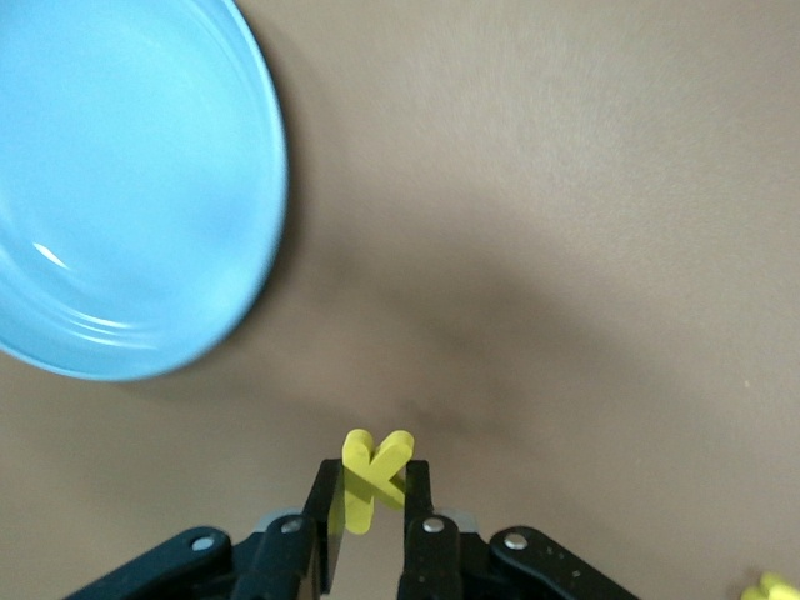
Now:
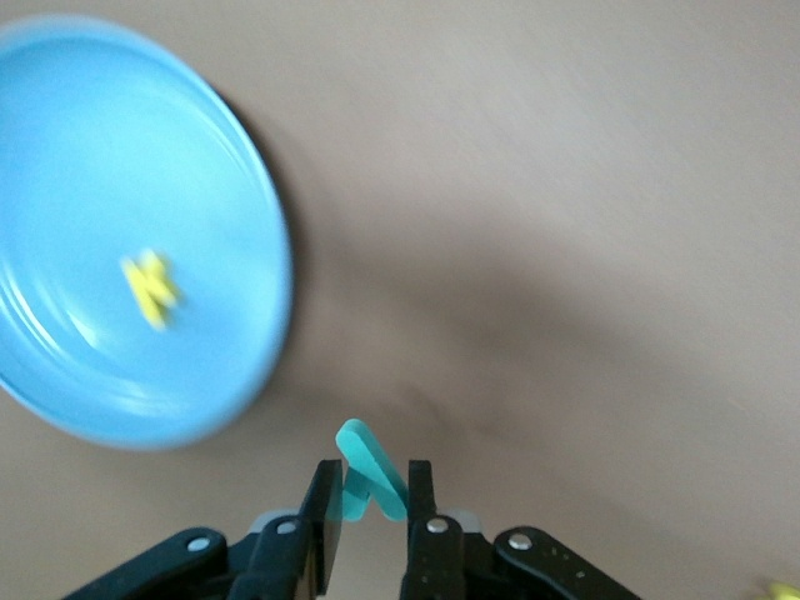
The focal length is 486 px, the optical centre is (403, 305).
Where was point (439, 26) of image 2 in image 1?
out of view
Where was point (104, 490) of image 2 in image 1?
[65, 439]
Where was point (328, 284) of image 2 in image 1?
[331, 229]
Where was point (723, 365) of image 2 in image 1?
[740, 346]
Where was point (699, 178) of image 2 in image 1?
[740, 144]
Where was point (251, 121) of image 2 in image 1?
[262, 41]
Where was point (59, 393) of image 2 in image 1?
[22, 327]
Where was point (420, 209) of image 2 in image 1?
[440, 154]
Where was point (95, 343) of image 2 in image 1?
[67, 275]
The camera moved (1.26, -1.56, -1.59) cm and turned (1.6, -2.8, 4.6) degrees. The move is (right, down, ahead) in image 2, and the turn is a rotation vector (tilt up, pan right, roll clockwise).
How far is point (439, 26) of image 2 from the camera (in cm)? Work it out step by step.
Same point in image 1: out of view, so can't triangulate
Depth ≈ 20.2 cm
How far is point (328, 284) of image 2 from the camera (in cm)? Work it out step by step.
Same point in image 1: (331, 229)
Lens distortion: small
Corrected for the turn = (331, 229) rotated by (-1.6, 2.8, -4.6) degrees = (350, 248)
Parallax in y = 248 − 284 = -36 px
Pixels from centre = 248 − 305 = -57 px
Depth = (focal length × move down − pixels from centre × move ahead) / parallax = (486 × (-1.56) − (-57) × (-1.59)) / (-36) = (-758.16 − 90.63) / (-36) = -848.79 / (-36) = 23.6 cm
